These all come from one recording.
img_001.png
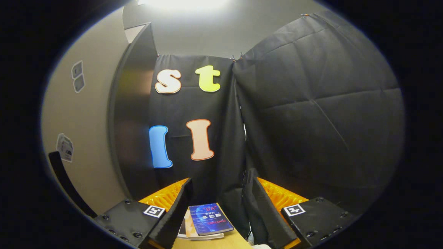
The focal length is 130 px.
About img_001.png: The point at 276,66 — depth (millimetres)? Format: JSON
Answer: {"value_mm": 527}
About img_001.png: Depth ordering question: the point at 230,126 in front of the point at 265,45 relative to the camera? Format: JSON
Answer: {"value": false}
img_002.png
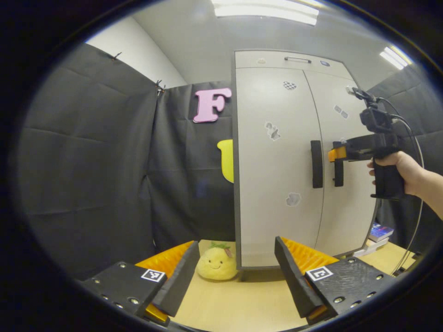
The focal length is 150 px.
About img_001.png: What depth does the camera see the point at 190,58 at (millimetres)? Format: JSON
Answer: {"value_mm": 874}
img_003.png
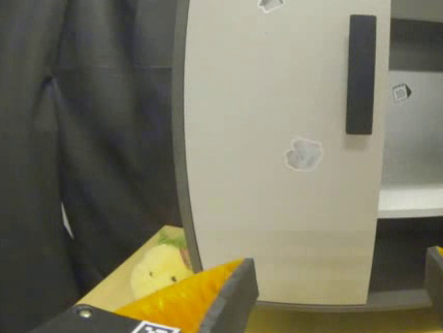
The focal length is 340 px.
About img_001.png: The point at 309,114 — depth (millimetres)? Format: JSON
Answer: {"value_mm": 385}
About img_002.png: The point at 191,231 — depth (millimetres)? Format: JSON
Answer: {"value_mm": 955}
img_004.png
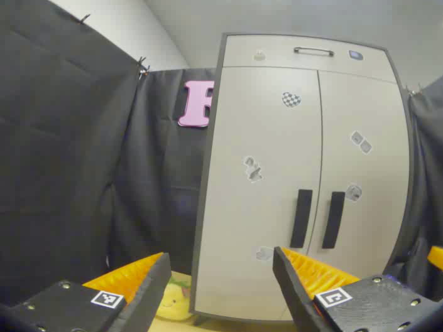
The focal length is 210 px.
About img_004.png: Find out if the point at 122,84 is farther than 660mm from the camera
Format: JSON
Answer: {"value": true}
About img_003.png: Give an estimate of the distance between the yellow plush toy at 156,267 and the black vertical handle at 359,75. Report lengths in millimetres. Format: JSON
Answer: {"value_mm": 531}
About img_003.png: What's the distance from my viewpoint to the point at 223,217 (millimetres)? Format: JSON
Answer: {"value_mm": 467}
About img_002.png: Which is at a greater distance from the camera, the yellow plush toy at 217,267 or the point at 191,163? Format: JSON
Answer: {"value": "point at 191,163"}
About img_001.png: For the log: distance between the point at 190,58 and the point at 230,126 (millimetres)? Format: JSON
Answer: {"value_mm": 734}
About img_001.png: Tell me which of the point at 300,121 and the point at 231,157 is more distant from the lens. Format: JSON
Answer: {"value": "point at 231,157"}
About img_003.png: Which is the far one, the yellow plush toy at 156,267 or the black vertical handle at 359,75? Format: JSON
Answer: {"value": "yellow plush toy"}
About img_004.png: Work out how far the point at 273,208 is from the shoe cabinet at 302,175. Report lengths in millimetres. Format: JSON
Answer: {"value_mm": 103}
